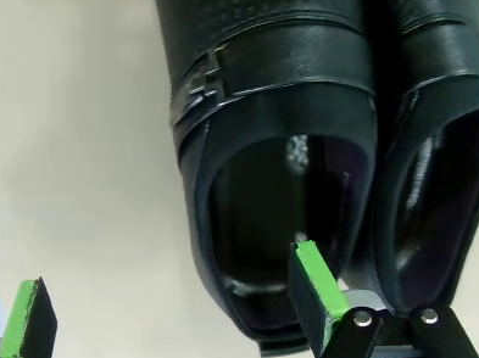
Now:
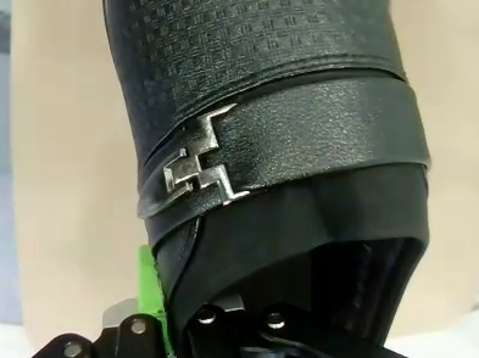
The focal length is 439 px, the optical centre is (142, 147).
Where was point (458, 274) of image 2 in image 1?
out of view
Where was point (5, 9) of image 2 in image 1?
hidden
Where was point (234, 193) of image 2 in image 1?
moved
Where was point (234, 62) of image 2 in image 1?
moved
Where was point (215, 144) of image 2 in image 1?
moved
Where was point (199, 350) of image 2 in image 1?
on the gripper
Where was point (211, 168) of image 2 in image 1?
moved
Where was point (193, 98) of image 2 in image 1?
moved
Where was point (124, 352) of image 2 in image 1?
on the gripper
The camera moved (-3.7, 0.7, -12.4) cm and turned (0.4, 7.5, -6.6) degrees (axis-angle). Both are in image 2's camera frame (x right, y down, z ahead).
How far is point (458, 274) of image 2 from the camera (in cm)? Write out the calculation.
In image 1: out of view, so can't triangulate
Depth by eye ≈ 43.4 cm
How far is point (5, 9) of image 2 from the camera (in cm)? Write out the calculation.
In image 1: hidden, so can't triangulate
Depth by eye ≈ 114.1 cm
